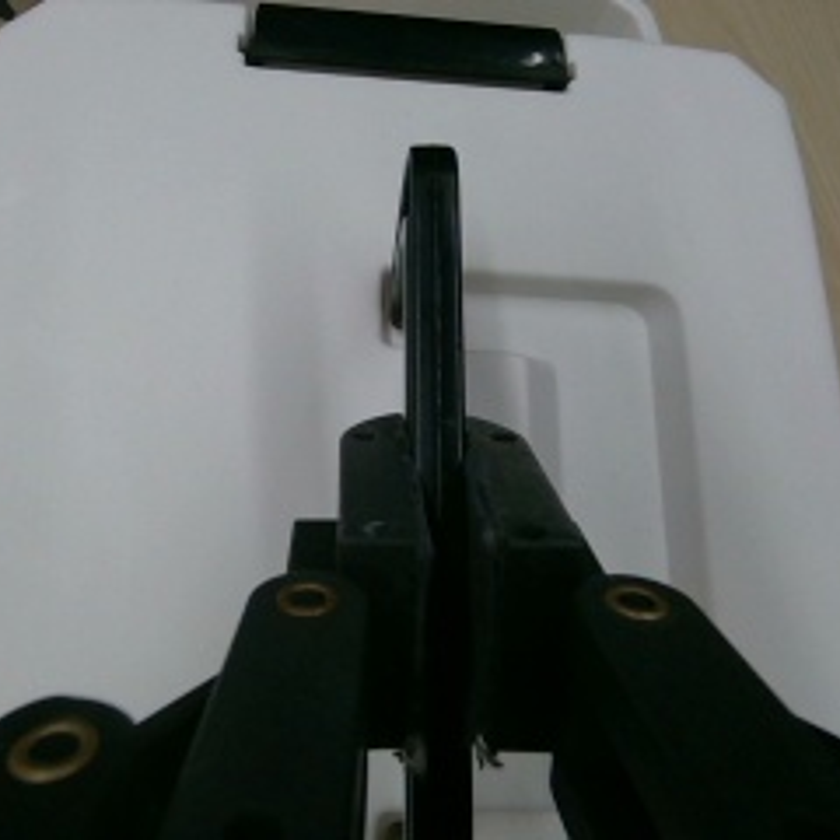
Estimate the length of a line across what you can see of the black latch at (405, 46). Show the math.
Real size: about 6.5 cm
Edge pixels: (247, 33), (568, 61)
Apparent size = sqrt((568 - 247)^2 + (61 - 33)^2) = 322 px
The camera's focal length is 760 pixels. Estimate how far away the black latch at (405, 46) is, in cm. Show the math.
Depth = focal length * real size / apparent size = 760 * 6.5 / 322 = 15.3 cm
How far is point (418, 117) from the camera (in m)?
0.152
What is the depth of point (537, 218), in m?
0.145
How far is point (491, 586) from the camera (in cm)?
7.4
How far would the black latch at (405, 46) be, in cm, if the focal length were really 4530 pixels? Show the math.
Depth = focal length * real size / apparent size = 4530 * 6.5 / 322 = 91.4 cm
